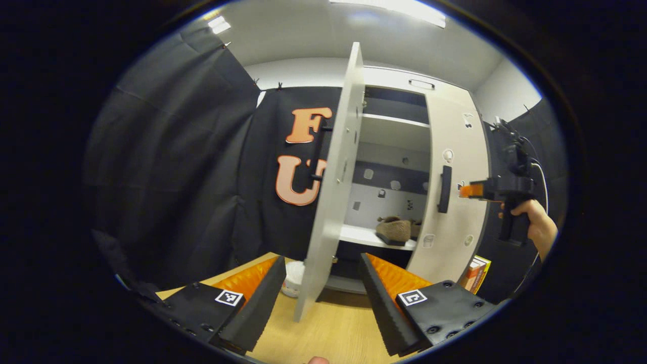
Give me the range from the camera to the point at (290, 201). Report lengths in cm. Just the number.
97.8
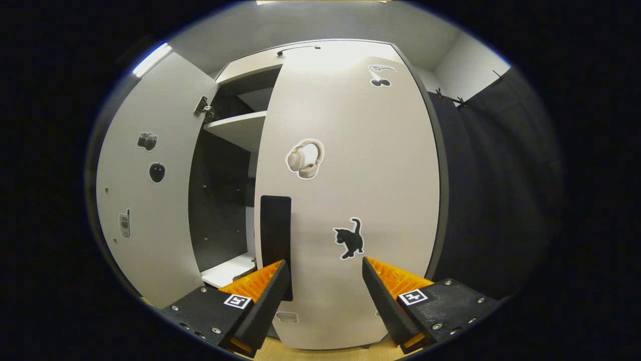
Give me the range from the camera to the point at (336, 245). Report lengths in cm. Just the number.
19.2
